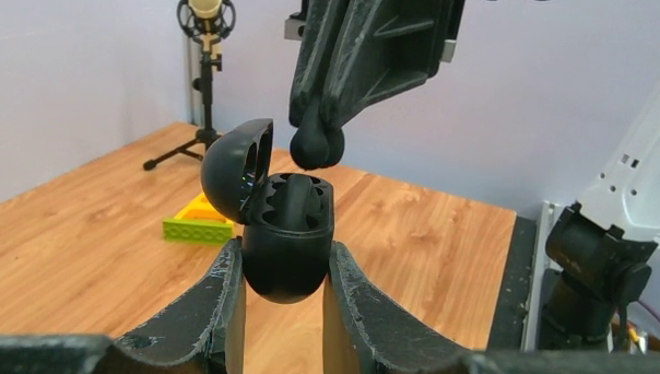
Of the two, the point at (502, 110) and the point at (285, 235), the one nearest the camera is the point at (285, 235).
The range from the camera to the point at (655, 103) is 452 mm.
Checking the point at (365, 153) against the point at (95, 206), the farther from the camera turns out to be the point at (365, 153).
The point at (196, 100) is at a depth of 1034 mm.
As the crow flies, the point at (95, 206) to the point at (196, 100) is 407 mm.
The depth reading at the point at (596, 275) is 489 mm.
